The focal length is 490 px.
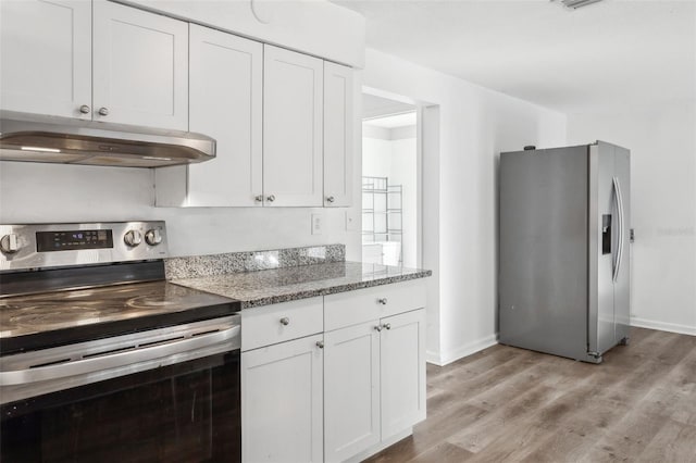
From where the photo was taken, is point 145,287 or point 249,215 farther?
point 249,215

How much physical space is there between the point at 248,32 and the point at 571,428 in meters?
2.73

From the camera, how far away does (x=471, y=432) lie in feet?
8.96

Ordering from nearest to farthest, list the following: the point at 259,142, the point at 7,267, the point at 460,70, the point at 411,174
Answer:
the point at 7,267 < the point at 259,142 < the point at 460,70 < the point at 411,174

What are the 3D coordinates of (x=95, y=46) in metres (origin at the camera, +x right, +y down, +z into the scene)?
(-0.93, -0.68, 1.79)

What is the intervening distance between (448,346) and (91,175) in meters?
2.97

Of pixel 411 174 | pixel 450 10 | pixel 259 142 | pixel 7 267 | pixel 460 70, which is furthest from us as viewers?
pixel 411 174

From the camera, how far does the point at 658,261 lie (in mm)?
5070

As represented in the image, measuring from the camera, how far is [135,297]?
1.85 metres

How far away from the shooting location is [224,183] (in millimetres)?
2186

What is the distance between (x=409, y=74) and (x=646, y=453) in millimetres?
2784

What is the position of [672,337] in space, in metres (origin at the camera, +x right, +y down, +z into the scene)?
(3.19, 1.04, 4.78)

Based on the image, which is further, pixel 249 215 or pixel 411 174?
pixel 411 174

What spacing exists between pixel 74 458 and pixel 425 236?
301cm

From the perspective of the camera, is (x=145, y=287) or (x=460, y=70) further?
(x=460, y=70)

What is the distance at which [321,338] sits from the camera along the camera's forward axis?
6.90ft

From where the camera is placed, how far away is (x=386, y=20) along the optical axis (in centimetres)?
286

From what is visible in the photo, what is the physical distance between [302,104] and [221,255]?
0.87 meters

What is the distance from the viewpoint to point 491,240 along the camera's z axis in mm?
4488

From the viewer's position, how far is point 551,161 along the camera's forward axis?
13.5 feet

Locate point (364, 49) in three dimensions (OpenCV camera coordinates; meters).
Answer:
(0.10, -1.12, 3.01)

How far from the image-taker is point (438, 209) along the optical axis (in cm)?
390

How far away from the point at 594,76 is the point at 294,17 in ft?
9.30
